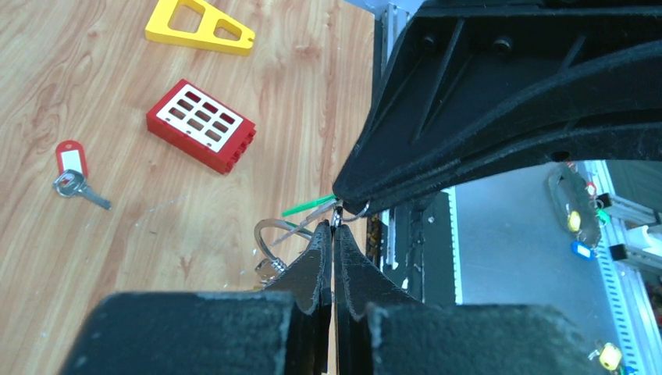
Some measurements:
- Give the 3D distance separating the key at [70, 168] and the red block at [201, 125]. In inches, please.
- About 5.1 inches apart.
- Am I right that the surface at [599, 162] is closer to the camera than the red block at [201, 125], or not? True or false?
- False.
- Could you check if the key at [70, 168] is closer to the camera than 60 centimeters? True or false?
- True.
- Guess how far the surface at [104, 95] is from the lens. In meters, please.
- Approximately 0.369 meters.
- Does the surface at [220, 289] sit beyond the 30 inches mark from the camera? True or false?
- False.
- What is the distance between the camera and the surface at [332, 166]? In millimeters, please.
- Estimated at 458 millimeters.
